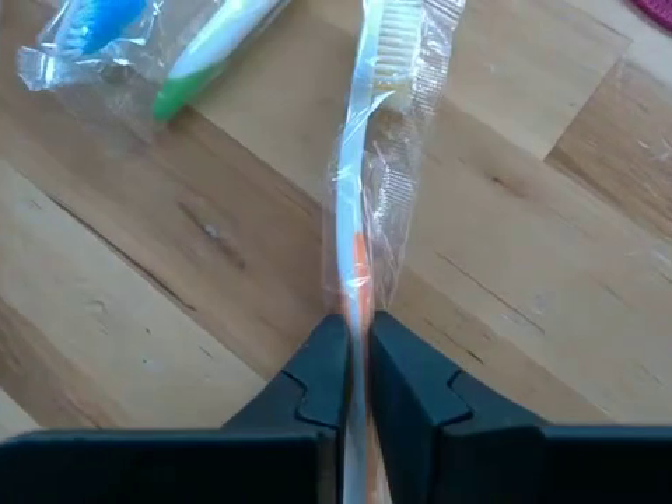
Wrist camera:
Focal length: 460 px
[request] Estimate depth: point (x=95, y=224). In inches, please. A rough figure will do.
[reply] About 4 inches
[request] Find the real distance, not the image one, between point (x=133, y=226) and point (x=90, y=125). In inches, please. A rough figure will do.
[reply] About 1 inch
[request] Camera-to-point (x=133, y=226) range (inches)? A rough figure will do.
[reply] About 4 inches
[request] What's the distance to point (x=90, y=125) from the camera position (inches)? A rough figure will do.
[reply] About 4 inches
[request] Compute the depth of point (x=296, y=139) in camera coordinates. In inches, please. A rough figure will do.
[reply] About 4 inches
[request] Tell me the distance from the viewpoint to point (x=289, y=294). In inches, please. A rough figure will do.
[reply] About 4 inches
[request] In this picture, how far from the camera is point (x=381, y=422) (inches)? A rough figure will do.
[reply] About 3 inches
